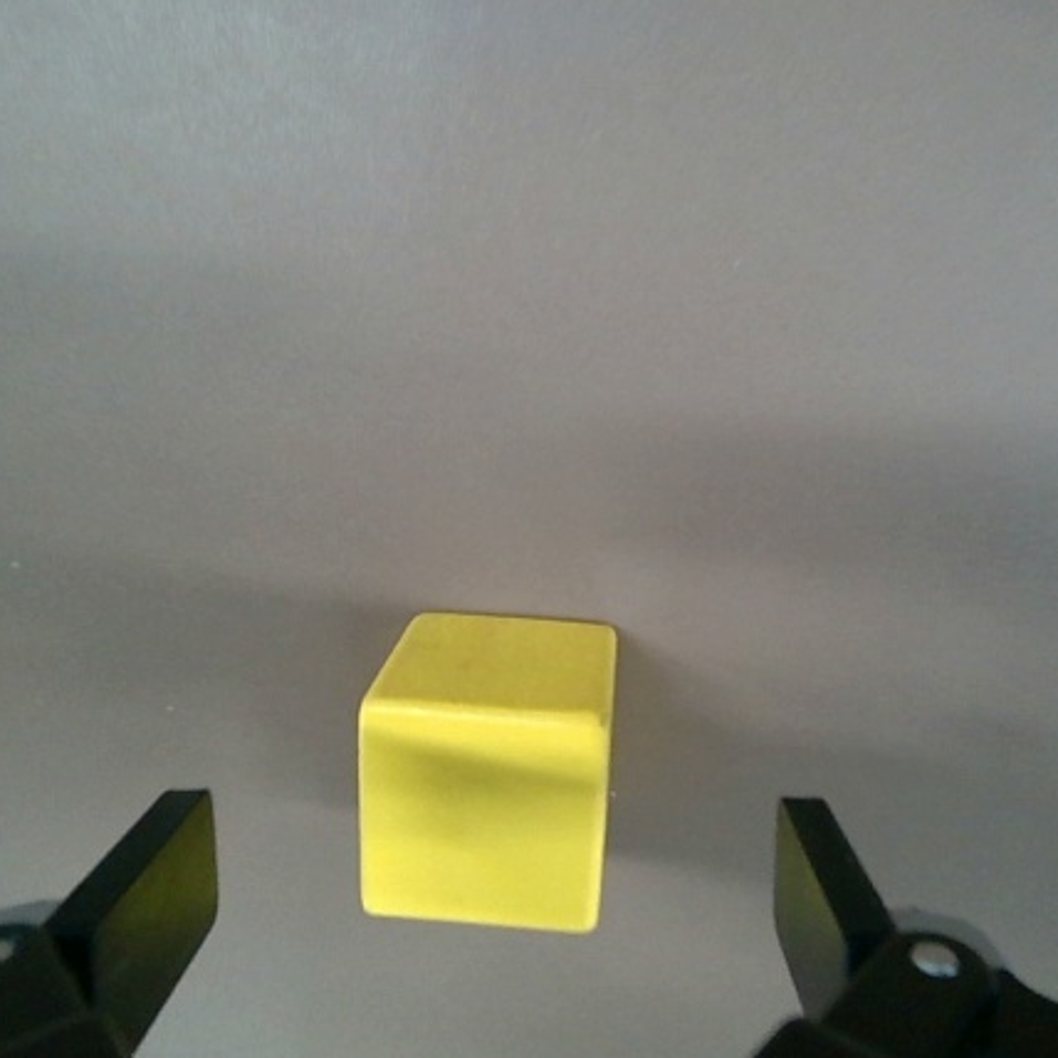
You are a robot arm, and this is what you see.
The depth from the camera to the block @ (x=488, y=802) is 18.9cm.
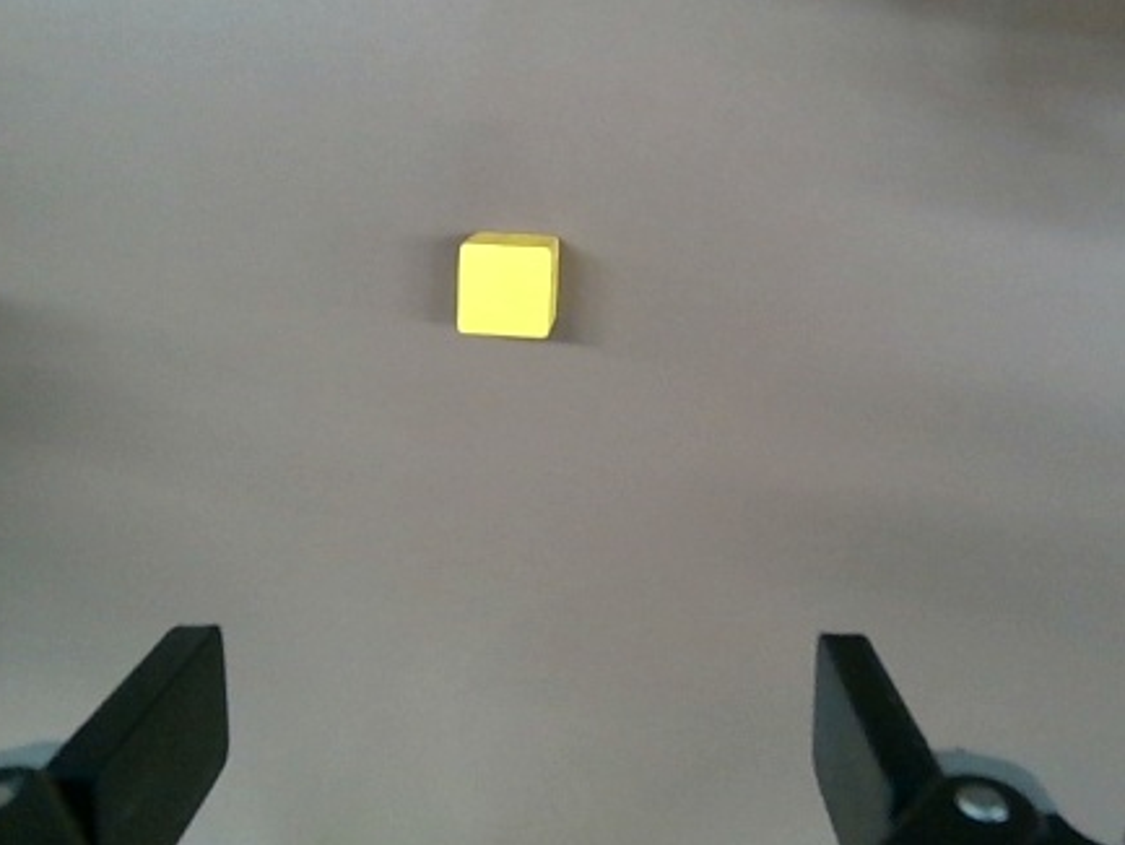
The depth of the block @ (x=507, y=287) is 53.7cm.
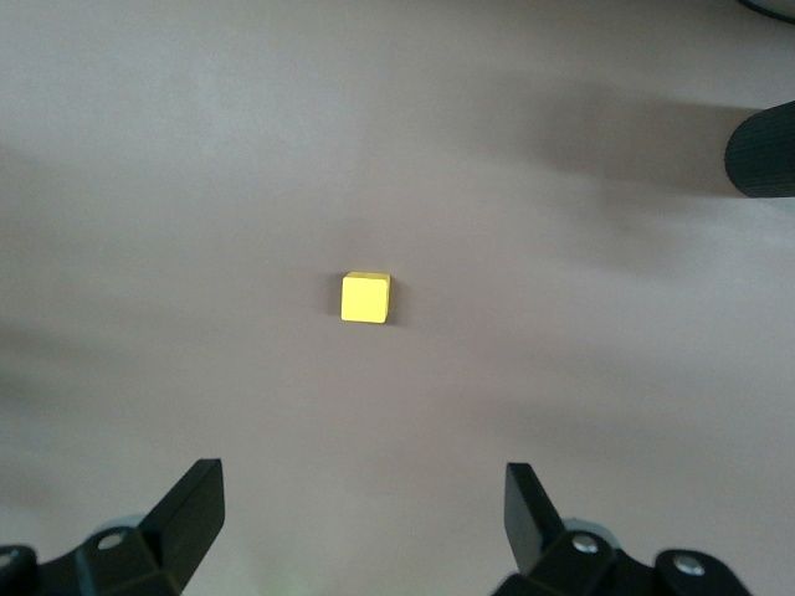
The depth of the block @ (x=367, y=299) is 53.7cm.
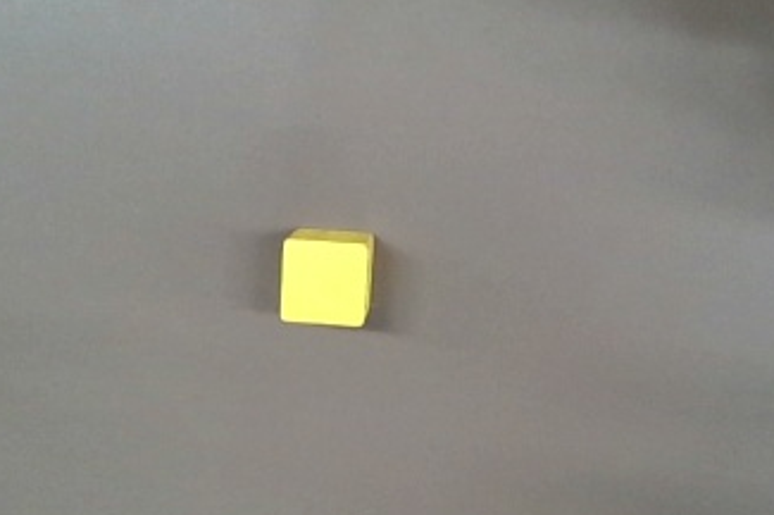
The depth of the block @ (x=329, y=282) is 53.7cm.
